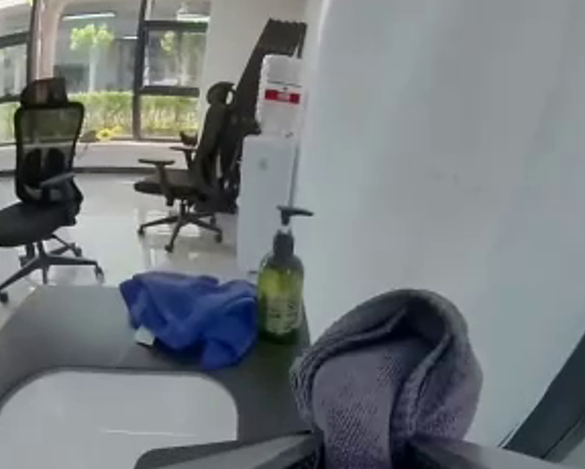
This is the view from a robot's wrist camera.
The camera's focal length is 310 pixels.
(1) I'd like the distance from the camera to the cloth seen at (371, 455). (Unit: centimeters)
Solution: 8.0cm.
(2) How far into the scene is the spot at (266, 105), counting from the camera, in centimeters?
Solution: 171.3cm.
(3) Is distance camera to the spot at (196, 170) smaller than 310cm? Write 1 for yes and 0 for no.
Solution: 1
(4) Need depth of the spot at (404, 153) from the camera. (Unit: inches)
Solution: 15.0in.
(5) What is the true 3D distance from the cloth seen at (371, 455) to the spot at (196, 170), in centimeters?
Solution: 232.9cm.
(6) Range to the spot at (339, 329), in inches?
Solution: 4.6in.
